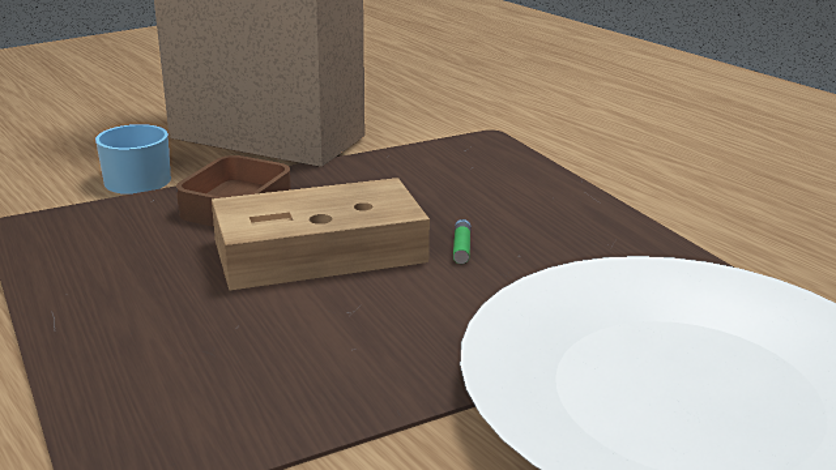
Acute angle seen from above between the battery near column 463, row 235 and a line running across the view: 86°
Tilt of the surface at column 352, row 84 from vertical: 0°
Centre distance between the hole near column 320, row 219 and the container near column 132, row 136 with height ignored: 20cm
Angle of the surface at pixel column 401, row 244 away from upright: 0°
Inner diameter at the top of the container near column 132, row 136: 5cm
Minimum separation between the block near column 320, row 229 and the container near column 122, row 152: 10cm
